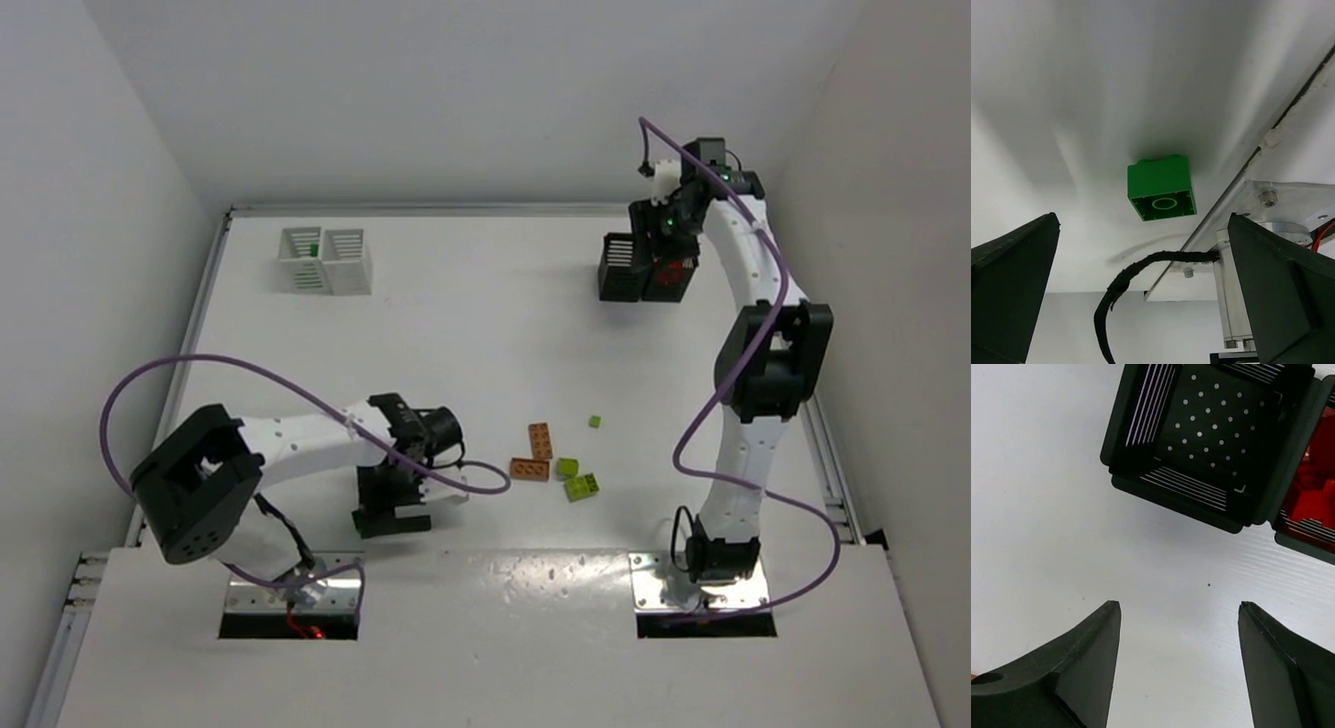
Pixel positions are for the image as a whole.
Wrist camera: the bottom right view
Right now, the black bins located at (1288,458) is 8.4 centimeters from the gripper tips.
